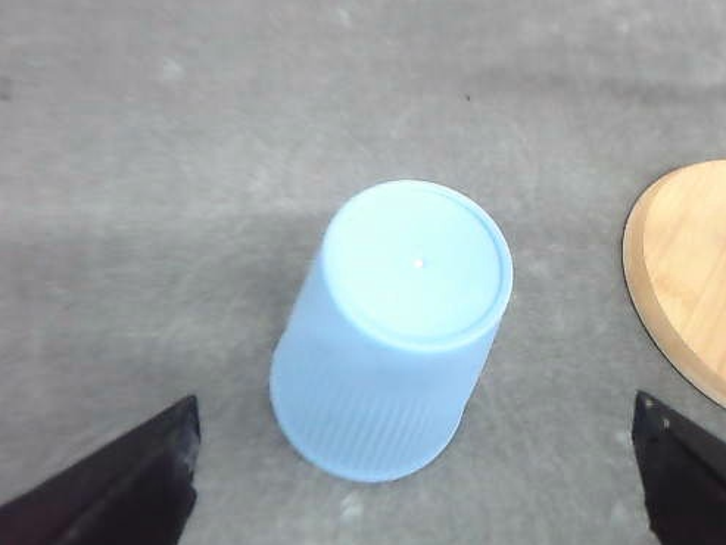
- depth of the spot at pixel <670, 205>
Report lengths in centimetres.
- 34.5 centimeters
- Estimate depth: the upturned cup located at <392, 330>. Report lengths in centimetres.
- 18.5 centimeters
